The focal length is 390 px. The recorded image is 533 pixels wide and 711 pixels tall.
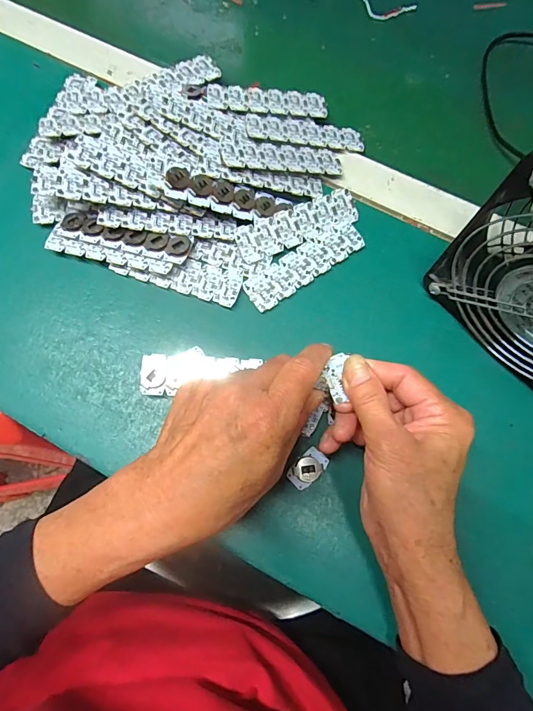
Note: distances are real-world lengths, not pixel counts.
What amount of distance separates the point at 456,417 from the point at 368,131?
28.7cm

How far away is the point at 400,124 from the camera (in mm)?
371

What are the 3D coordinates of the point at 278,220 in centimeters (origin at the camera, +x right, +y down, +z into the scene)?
(1.0, -11.1, 31.8)

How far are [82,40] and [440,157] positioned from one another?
0.370 metres

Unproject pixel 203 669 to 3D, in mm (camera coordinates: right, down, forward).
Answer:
(-47, 234, 290)

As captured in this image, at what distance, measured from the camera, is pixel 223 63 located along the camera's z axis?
38.1 cm

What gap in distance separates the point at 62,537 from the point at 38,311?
7.22 inches

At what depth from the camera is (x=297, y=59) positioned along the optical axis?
1.279 ft

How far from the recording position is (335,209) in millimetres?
329

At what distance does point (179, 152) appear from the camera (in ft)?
1.041

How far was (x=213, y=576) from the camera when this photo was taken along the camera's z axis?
0.455 m

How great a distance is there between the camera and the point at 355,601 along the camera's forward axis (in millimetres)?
255

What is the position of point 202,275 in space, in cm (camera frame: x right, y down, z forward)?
(-5.1, -6.5, 31.4)

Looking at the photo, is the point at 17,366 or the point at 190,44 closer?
the point at 17,366

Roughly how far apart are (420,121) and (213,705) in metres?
0.502

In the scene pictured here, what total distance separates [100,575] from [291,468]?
132 millimetres

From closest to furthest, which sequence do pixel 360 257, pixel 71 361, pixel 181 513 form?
pixel 181 513 → pixel 71 361 → pixel 360 257

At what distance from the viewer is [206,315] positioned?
0.308 m

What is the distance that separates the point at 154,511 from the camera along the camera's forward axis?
0.644 ft

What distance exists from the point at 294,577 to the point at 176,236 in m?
0.264

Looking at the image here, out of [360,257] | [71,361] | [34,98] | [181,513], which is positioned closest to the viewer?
[181,513]

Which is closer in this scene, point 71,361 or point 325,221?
point 71,361

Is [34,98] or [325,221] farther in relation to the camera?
[34,98]
